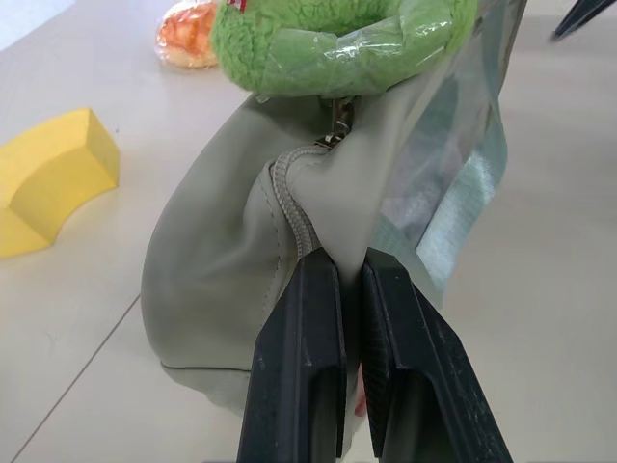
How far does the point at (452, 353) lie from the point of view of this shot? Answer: about 63 millimeters
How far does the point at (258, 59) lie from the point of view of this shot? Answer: about 96 millimeters
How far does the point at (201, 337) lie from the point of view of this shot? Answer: about 111 millimeters
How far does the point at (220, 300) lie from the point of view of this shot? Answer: about 105 millimeters
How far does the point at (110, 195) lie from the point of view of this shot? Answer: about 311 millimeters
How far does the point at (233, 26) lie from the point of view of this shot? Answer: about 97 millimeters
